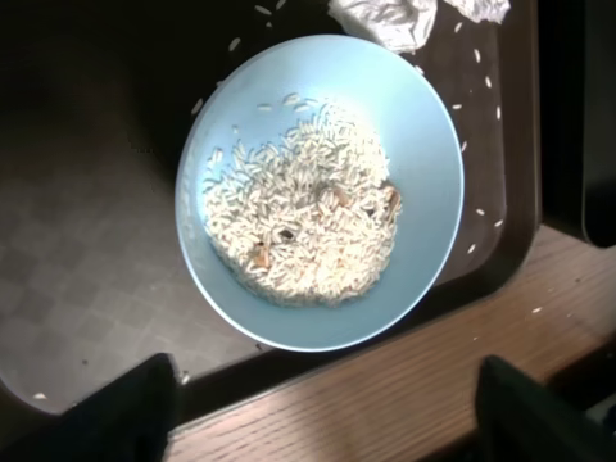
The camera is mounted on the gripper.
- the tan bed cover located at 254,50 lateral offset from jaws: not in the image
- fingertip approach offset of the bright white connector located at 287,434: bright white connector not found
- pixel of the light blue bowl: 325,194
